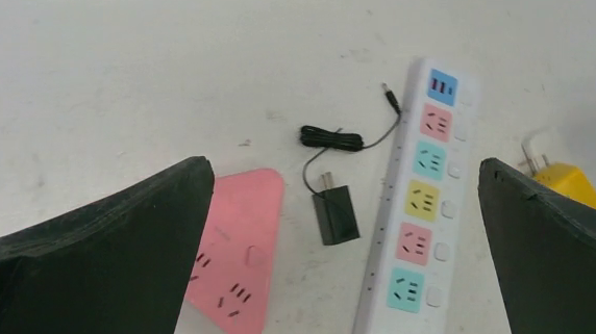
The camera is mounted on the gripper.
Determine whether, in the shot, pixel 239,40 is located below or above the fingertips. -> above
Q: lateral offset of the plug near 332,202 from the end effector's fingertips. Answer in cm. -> 1.9 left
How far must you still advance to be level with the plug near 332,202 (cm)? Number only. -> 11.1
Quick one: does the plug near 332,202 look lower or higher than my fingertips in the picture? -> lower
